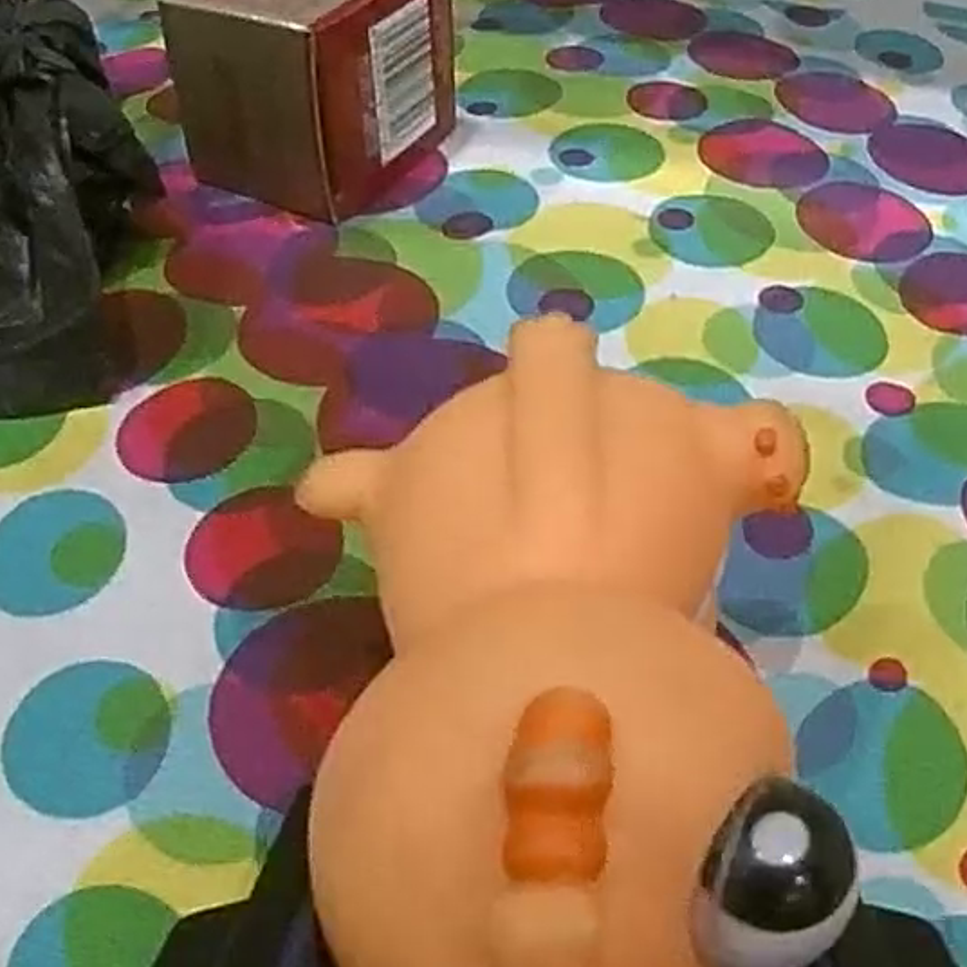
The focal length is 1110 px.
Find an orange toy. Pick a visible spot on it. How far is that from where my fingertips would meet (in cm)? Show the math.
Where the fingertips would meet: pixel (558, 825), depth ≈ 12.9 cm
Orange toy: pixel (565, 823), depth ≈ 7.9 cm
Forward = object depth − fingertip depth = 7.9 − 12.9 = -5.0 cm
Right of the fingertips ≈ 0.0 cm
Down from the fingertips ≈ -1.4 cm
Straight-line distance = √(forward² + right² + down²) = √((-5.0)² + 0.0² + (-1.4)²) = 5.2 cm
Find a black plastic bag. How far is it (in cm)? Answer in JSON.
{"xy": [13, 172], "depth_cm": 17.5}
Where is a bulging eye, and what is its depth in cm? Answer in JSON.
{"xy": [774, 897], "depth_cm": 8.0}
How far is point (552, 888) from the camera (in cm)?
7.7
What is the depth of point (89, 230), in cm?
19.2
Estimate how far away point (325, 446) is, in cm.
17.2
